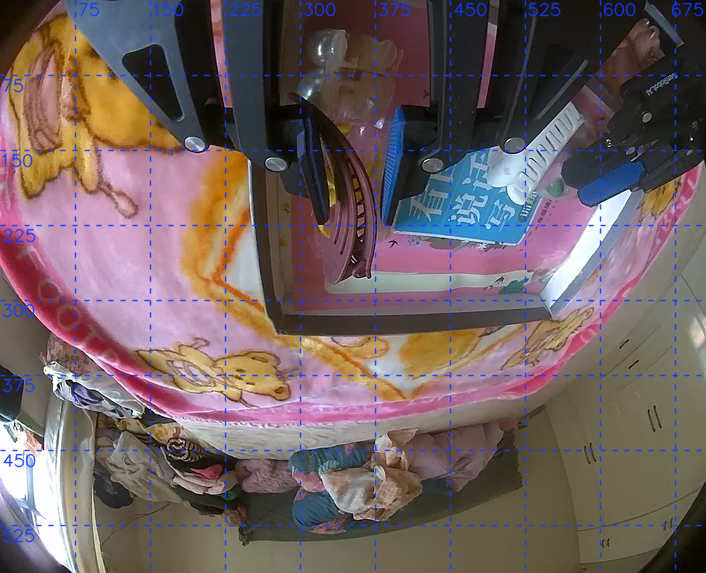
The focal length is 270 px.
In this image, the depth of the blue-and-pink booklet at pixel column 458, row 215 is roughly 18 centimetres.
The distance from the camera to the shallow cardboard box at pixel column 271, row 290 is 17 centimetres.
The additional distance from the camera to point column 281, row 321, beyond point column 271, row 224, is 5 centimetres.
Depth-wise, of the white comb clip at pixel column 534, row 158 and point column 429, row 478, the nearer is the white comb clip at pixel column 534, row 158.
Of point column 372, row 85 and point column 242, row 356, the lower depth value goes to point column 372, row 85.
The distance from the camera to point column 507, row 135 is 6 centimetres.
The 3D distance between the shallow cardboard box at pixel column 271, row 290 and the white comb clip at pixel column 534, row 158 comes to 18 centimetres.
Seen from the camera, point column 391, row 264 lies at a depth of 21 centimetres.
